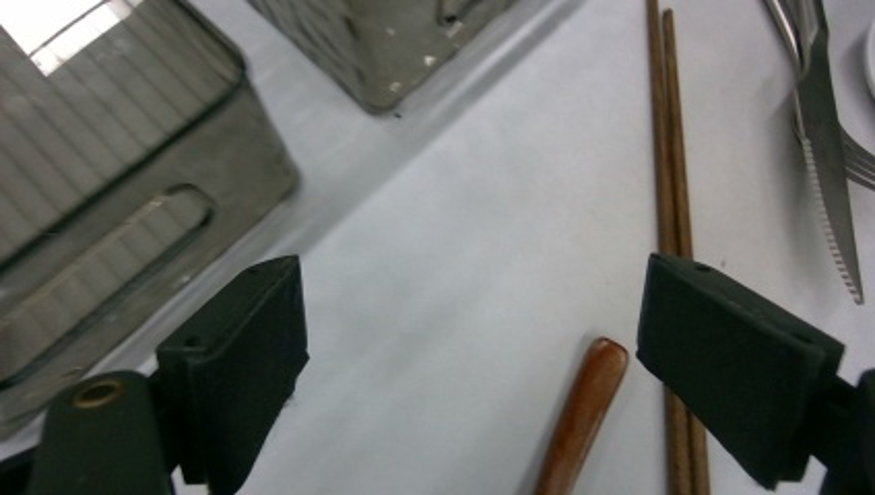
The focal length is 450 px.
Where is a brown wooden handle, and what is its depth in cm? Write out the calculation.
Pixel: (603, 368)
Opposite edges: (564, 412), (599, 428)
Size in the image = √((599 - 564)² + (428 - 412)²) = 38 px
Actual size ≈ 1.5 cm
Depth = focal length · actual size / size in the image = 450 · 1.5 / 38 = 17.8 cm
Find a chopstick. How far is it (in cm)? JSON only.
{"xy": [684, 432], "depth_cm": 17.7}
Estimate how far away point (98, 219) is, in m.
0.111
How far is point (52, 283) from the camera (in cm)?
11.6
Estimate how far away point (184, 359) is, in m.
0.062
